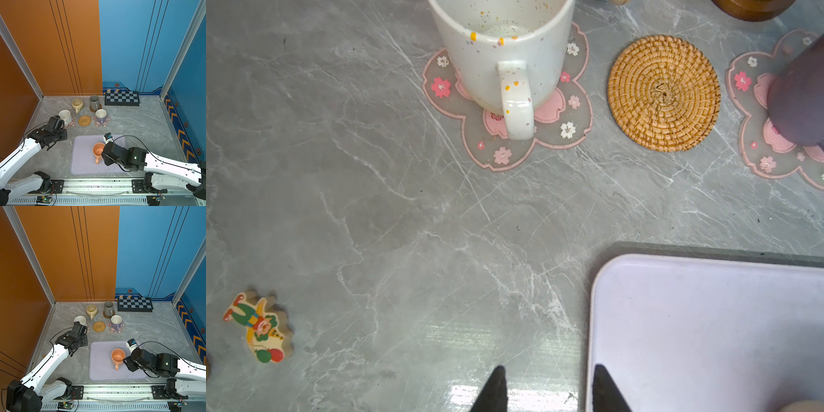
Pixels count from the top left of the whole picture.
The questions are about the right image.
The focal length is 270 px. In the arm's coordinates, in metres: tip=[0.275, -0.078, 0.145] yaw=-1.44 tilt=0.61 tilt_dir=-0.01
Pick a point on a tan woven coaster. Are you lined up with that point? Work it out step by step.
Tan woven coaster: pixel (663, 93)
Spot straight below the gripper: (536, 316)
Gap right in the image ≈ 0.119 m
Gap up in the image ≈ 0.189 m
Image right, in the arm's axes = (cos(yaw), sin(yaw)) = (cos(-1.44), sin(-1.44)) = (0.130, -0.991)
Image up, in the arm's axes = (-sin(yaw), cos(yaw)) = (0.991, 0.130)
Move = gap right * image right + gap up * image up = 0.119 * (0.130, -0.991) + 0.189 * (0.991, 0.130) = (0.203, -0.093) m
Goal = tip + move = (0.275, -0.078) + (0.203, -0.093) = (0.478, -0.171) m
Distance to move = sqrt(0.203^2 + (-0.093)^2) = 0.223 m
Lined up (within 0.02 m)? 0.223 >= 0.02, so no
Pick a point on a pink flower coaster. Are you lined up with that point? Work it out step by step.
Pink flower coaster: pixel (509, 155)
Spot straight below the gripper: (536, 316)
Gap right in the image ≈ -0.024 m
Gap up in the image ≈ 0.129 m
Image right, in the arm's axes = (cos(yaw), sin(yaw)) = (cos(-1.44), sin(-1.44)) = (0.130, -0.991)
Image up, in the arm's axes = (-sin(yaw), cos(yaw)) = (0.991, 0.130)
Move = gap right * image right + gap up * image up = -0.024 * (0.130, -0.991) + 0.129 * (0.991, 0.130) = (0.125, 0.041) m
Goal = tip + move = (0.275, -0.078) + (0.125, 0.041) = (0.400, -0.037) m
Distance to move = sqrt(0.125^2 + 0.041^2) = 0.132 m
Lined up (within 0.02 m)? 0.132 >= 0.02, so no
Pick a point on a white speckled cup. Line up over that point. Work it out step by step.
White speckled cup: pixel (503, 47)
Spot straight below the gripper: (536, 316)
Gap right in the image ≈ -0.022 m
Gap up in the image ≈ 0.151 m
Image right, in the arm's axes = (cos(yaw), sin(yaw)) = (cos(-1.44), sin(-1.44)) = (0.130, -0.991)
Image up, in the arm's axes = (-sin(yaw), cos(yaw)) = (0.991, 0.130)
Move = gap right * image right + gap up * image up = -0.022 * (0.130, -0.991) + 0.151 * (0.991, 0.130) = (0.147, 0.041) m
Goal = tip + move = (0.275, -0.078) + (0.147, 0.041) = (0.422, -0.037) m
Distance to move = sqrt(0.147^2 + 0.041^2) = 0.153 m
Lined up already (within 0.02 m)? 0.153 >= 0.02, so no
